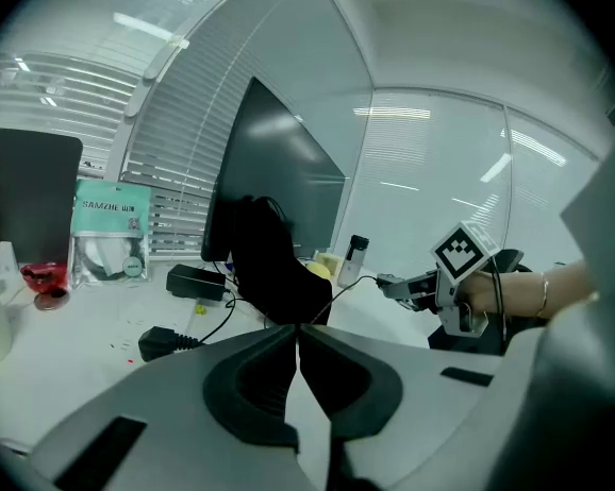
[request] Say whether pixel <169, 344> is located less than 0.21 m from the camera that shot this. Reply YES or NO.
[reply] YES.
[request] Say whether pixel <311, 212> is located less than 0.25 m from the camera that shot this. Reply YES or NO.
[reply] NO.
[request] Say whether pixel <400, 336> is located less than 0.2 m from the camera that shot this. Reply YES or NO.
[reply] NO.
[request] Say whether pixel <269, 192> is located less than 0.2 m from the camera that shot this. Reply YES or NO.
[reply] NO.
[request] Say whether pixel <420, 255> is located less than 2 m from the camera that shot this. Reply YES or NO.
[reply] YES.
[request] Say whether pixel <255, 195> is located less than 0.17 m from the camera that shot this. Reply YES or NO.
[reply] NO.
